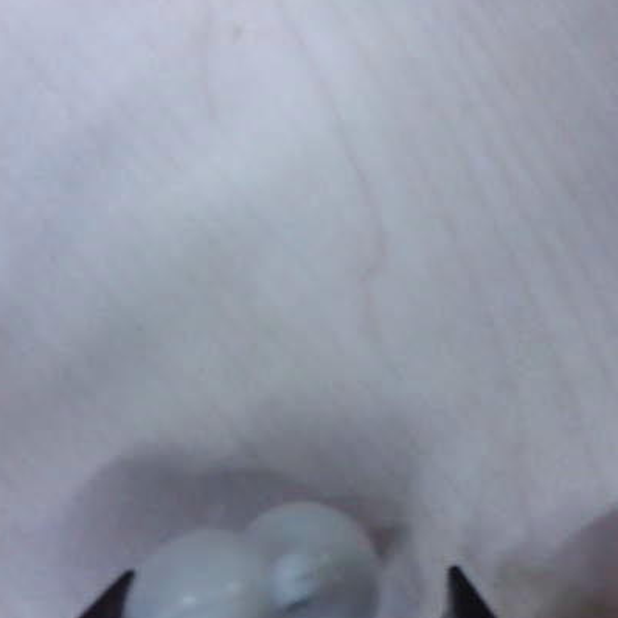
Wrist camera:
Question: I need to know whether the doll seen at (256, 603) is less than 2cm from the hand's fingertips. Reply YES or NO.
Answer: YES

